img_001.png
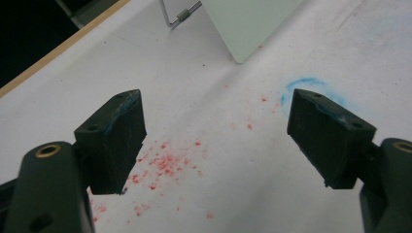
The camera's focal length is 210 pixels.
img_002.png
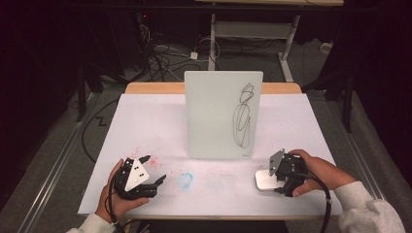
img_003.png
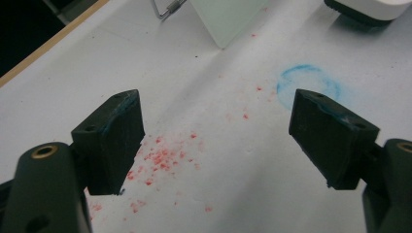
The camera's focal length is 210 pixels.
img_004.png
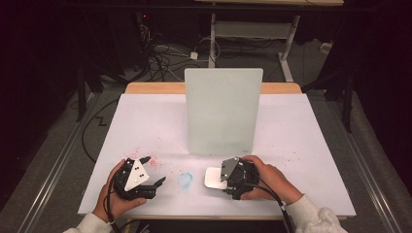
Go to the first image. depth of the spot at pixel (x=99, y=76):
11.6 in.
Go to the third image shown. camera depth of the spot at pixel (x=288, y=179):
5.4 in.
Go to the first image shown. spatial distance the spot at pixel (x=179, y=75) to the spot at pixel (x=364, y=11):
7.9 in.
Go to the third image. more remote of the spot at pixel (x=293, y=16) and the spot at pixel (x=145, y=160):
The spot at pixel (x=293, y=16).
